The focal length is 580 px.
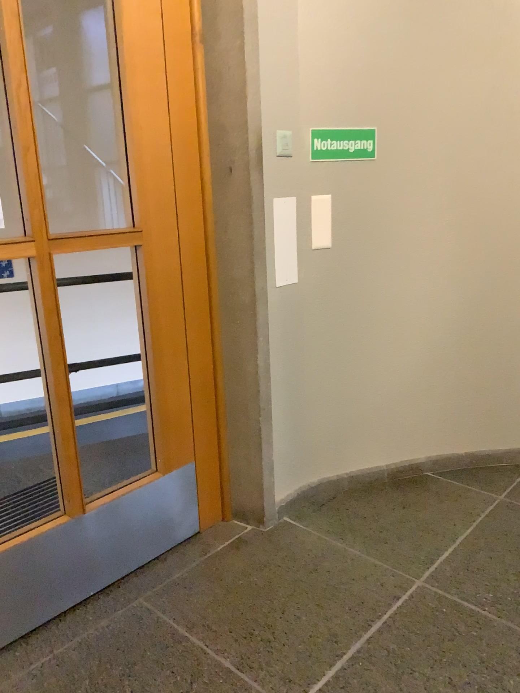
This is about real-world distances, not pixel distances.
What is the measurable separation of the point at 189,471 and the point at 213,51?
59.7 inches

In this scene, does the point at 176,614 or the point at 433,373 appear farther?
the point at 433,373

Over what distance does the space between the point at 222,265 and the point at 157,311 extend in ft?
1.00

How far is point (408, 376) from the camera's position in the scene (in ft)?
8.59

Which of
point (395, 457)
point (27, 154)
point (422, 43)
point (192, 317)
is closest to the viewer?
point (27, 154)

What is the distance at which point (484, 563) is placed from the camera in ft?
6.80

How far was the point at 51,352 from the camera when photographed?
5.75 ft

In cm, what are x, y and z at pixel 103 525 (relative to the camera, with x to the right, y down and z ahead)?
(-53, 64, 197)

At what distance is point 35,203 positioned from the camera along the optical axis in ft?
5.40

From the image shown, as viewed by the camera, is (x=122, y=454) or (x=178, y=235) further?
(x=122, y=454)

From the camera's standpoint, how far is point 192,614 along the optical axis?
1885mm

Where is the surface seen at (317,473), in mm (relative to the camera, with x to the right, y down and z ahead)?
(258, 601, 2566)

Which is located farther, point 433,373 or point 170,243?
point 433,373

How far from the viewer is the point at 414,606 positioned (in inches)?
73.8

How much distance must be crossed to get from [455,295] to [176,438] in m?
1.38

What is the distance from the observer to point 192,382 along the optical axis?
7.19ft

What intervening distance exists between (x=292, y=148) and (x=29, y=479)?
2.00 m

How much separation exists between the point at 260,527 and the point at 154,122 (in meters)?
1.58

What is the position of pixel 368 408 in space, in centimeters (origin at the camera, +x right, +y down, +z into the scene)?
(49, 31, 259)

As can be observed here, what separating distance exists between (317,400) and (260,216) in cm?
84

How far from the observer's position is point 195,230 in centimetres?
209

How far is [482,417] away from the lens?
9.02ft

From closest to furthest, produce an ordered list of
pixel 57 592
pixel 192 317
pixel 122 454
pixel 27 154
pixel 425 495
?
1. pixel 27 154
2. pixel 57 592
3. pixel 192 317
4. pixel 425 495
5. pixel 122 454
